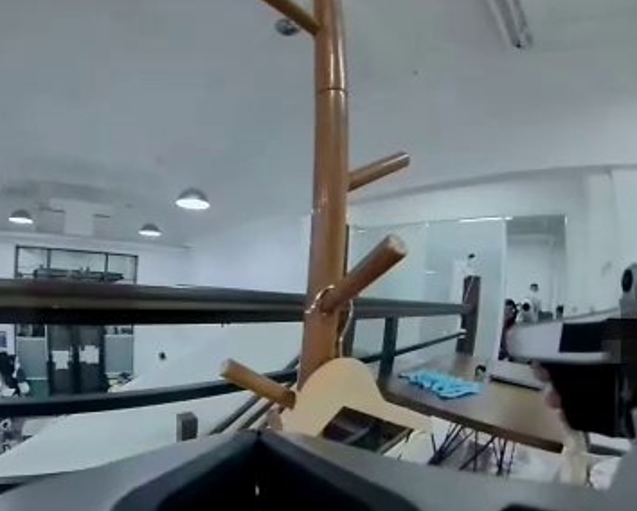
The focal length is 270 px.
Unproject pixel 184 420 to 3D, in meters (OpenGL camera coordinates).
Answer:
(-1.026, -1.312, -1.722)

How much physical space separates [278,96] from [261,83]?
300 mm

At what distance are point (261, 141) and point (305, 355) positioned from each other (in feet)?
14.740

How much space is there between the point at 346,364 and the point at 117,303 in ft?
1.392

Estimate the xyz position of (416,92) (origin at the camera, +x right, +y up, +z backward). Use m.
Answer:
(1.200, 1.908, -3.066)

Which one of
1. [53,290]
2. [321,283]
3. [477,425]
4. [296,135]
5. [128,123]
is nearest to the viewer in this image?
[321,283]

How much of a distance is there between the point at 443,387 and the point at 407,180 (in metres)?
2.680

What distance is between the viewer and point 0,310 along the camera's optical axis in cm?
24.3

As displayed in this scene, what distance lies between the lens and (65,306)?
326 millimetres

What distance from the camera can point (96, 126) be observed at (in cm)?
299.8

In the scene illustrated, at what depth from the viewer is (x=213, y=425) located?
1.947m

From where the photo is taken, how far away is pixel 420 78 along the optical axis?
303.6 cm

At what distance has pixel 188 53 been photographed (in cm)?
248.2

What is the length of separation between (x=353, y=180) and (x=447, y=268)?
4.782 meters

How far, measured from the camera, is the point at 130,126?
3.258 m

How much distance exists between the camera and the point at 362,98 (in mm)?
3471

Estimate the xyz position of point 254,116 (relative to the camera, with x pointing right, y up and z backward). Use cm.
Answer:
(-82.7, 201.0, -365.9)

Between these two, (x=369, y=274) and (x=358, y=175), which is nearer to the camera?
(x=369, y=274)

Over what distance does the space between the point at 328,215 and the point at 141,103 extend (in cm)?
407.1

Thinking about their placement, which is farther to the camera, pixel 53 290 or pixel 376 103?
pixel 376 103

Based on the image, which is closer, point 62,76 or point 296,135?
point 62,76

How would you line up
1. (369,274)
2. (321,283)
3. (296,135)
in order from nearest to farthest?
(369,274) → (321,283) → (296,135)

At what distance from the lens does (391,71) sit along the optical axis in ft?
10.016
